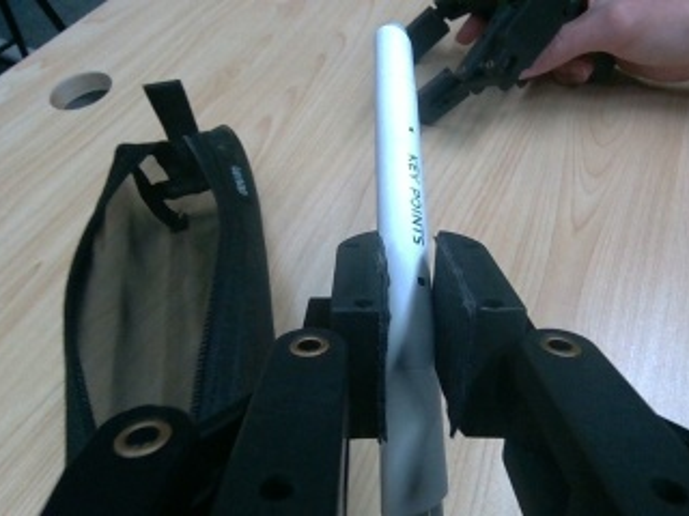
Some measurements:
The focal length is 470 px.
camera to the pouch located at 166,267 distance pls
A. 10.9 in
B. 5.8 in
C. 1.6 in
D. 3.1 in
A
I need to know which of the point at 382,394 and the counter located at 651,267 is farther from the camera.
A. the point at 382,394
B. the counter located at 651,267
B
What's the range from the camera to the point at 474,29?
A. 13.0 in
B. 19.8 in
A
Between the point at 289,97 and the point at 664,31, which is nearer the lens?
A. the point at 664,31
B. the point at 289,97
A
